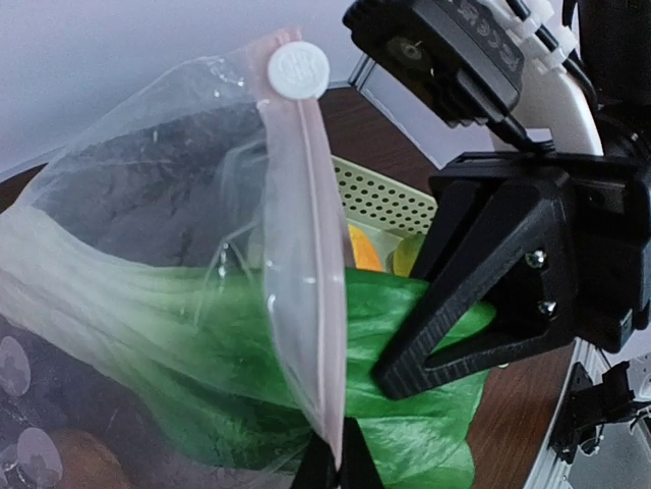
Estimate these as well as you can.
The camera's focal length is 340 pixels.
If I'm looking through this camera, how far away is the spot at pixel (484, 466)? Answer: That's 13.4 in.
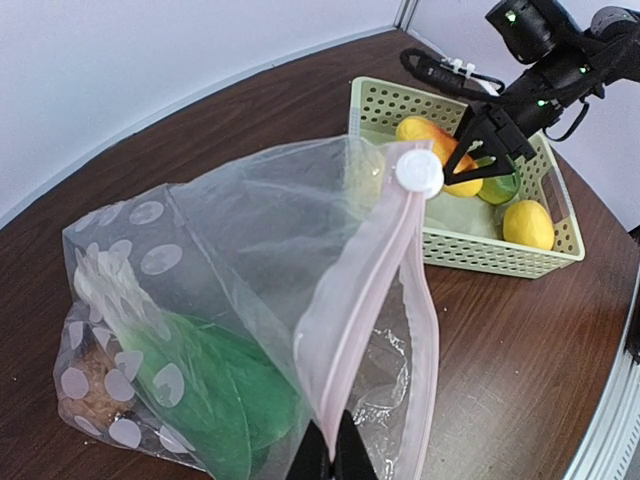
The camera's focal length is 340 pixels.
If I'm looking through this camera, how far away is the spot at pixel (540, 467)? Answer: That's 11.1 in.
